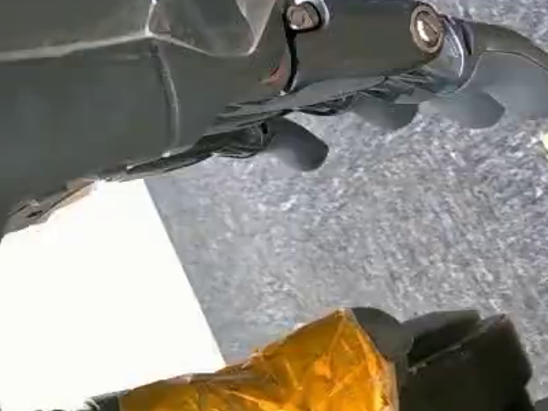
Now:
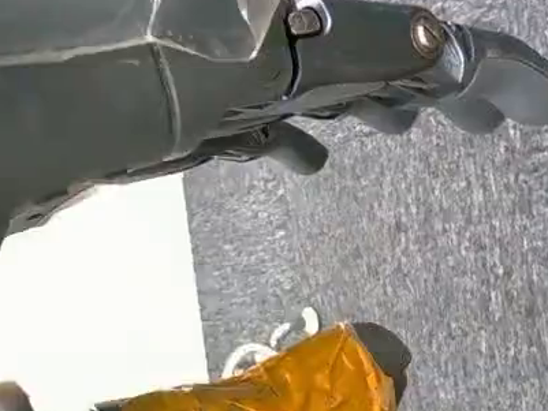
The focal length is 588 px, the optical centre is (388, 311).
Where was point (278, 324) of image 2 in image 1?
hidden
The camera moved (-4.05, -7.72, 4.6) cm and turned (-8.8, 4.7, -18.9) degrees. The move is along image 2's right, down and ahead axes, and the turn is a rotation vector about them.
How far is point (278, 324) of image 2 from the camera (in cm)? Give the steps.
Match in image 1: hidden, so can't triangulate
Depth by eye ≈ 113.9 cm
